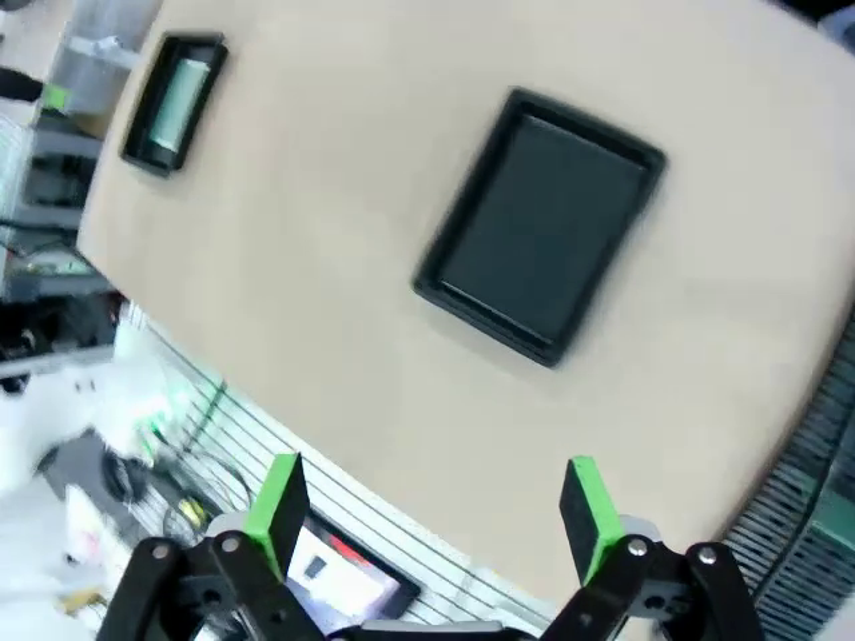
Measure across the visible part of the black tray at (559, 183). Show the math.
True size ≈ 12.7 cm
Edge pixels: (465, 186), (608, 261)
Size in pixels = √((608 - 465)² + (261 - 186)²) = 161 px
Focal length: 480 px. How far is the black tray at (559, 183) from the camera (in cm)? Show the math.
Depth = focal length · true size / size in pixels = 480 · 12.7 / 161 = 37.9 cm
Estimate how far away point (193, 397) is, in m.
0.724
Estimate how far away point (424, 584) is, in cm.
60.7
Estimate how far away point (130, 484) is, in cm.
80.0
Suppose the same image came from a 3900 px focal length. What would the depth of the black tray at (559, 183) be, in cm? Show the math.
Depth = focal length · true size / size in pixels = 3900 · 12.7 / 161 = 307.6 cm
